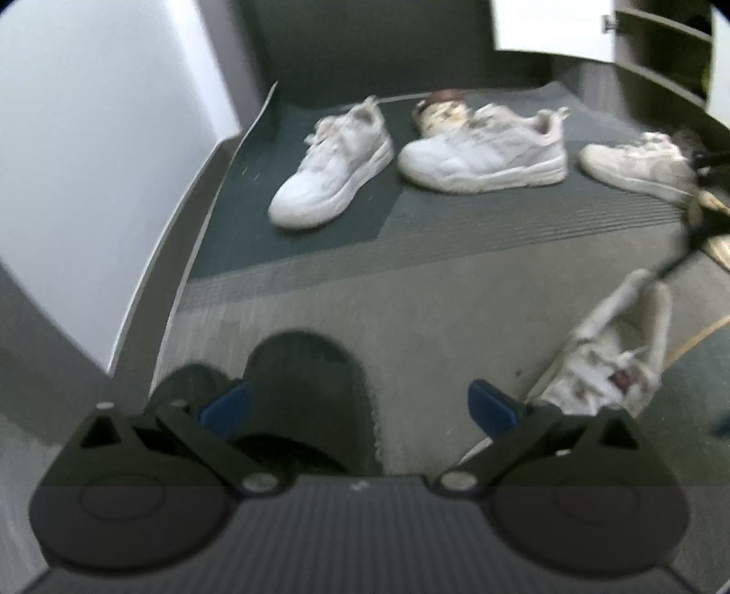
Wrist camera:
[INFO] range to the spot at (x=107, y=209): 33.8 centimetres.
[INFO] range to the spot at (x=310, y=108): 87.5 centimetres.
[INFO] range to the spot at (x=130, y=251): 38.2 centimetres.
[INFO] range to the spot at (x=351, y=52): 76.1 centimetres.
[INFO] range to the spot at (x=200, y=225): 56.5 centimetres.
